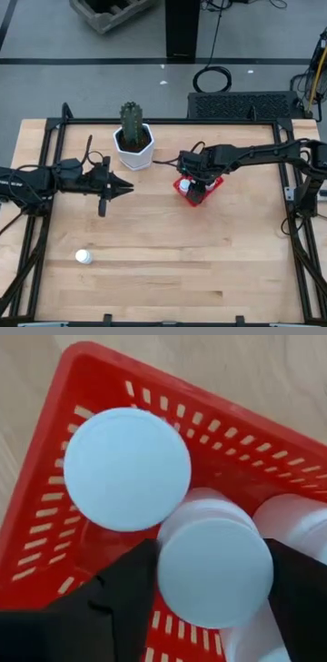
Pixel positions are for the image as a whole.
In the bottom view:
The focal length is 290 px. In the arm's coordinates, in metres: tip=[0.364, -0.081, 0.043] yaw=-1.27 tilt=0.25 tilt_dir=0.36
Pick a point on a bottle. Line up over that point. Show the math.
Bottle: pixel (214, 573)
Going straight down, the gripper lands at: (207, 549)
Gap right in the picture ≈ 0.000 m
Gap up in the picture ≈ 0.000 m
Picture right, in the arm's axes = (cos(yaw), sin(yaw)) = (cos(-1.27), sin(-1.27)) = (0.296, -0.955)
Picture up, in the arm's axes = (-sin(yaw), cos(yaw)) = (0.955, 0.296)
Move = gap right * picture right + gap up * picture up = 0.000 * (0.296, -0.955) + 0.000 * (0.955, 0.296) = (0.000, 0.000) m
Goal = tip + move = (0.364, -0.081) + (0.000, 0.000) = (0.364, -0.081) m
Distance to move = sqrt(0.000^2 + 0.000^2) = 0.000 m
Already lined up (within 0.02 m)? 0.000 < 0.02, so yes
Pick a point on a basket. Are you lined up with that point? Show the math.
Basket: pixel (61, 518)
Going straight down, the gripper lands at: (207, 549)
Gap right in the picture ≈ -0.062 m
Gap up in the picture ≈ 0.009 m
Picture right, in the arm's axes = (cos(yaw), sin(yaw)) = (cos(-1.27), sin(-1.27)) = (0.296, -0.955)
Picture up, in the arm's axes = (-sin(yaw), cos(yaw)) = (0.955, 0.296)
Move = gap right * picture right + gap up * picture up = -0.062 * (0.296, -0.955) + 0.009 * (0.955, 0.296) = (-0.010, 0.062) m
Goal = tip + move = (0.364, -0.081) + (-0.010, 0.062) = (0.354, -0.019) m
Distance to move = sqrt((-0.010)^2 + 0.062^2) = 0.063 m
Lined up (within 0.02 m)? 0.063 >= 0.02, so no
